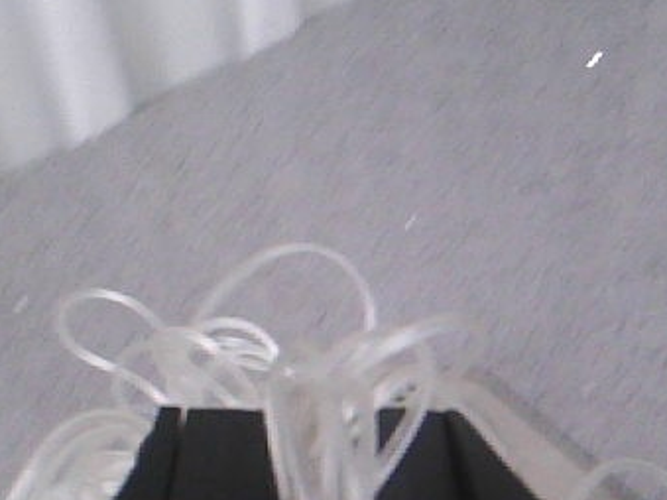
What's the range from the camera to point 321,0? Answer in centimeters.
Somewhere near 68.1 cm.
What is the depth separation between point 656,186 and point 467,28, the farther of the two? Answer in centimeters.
The gap is 12.5 cm.
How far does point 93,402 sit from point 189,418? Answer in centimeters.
35.7 cm
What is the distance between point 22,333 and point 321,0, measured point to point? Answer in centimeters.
Looks like 32.8 cm.
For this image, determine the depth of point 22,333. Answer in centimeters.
Maybe 48.7 cm.
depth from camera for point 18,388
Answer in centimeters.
Somewhere near 46.1 cm.
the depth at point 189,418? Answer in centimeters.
Maybe 11.2 cm.
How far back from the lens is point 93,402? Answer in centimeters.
Somewhere near 45.1 cm.
